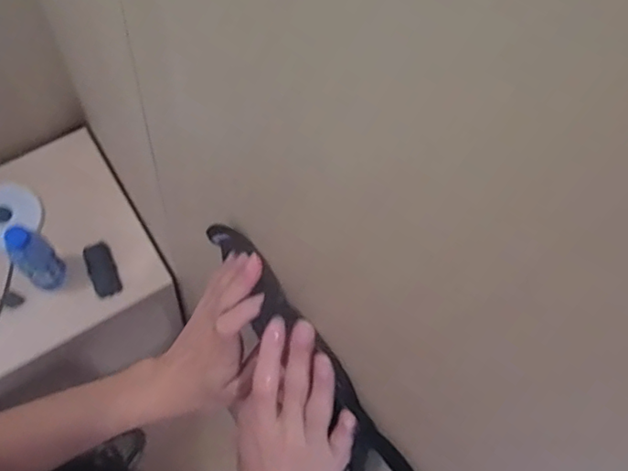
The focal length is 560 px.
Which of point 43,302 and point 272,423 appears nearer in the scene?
point 272,423

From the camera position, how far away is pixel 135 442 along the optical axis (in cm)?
124.9

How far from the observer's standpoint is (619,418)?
1.11 meters

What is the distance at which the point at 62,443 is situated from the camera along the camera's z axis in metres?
0.42

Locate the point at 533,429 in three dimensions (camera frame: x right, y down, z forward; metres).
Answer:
(0.431, 0.387, 1.211)

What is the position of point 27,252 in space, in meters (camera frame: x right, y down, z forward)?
(-0.434, 0.027, 0.807)

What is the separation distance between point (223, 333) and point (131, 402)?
0.12 meters

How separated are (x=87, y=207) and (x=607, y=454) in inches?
41.36

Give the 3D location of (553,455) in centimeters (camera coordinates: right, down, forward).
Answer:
(45.4, 42.5, 117.4)

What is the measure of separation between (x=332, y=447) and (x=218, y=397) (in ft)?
0.34

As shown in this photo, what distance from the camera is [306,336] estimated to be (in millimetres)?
356

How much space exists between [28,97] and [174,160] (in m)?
0.30

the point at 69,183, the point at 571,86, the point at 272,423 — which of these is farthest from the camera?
the point at 69,183

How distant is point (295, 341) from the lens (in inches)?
14.13

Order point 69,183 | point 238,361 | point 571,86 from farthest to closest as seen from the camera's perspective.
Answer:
point 69,183 → point 571,86 → point 238,361

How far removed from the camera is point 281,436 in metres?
0.39

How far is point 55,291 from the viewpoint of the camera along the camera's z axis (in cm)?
93.9

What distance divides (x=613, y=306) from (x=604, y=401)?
186mm

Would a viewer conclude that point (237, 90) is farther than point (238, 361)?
Yes

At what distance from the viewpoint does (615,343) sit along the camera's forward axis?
118.8cm

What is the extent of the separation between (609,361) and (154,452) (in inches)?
37.73

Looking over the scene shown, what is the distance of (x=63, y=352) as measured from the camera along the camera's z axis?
93.6 cm

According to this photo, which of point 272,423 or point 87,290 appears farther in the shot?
point 87,290
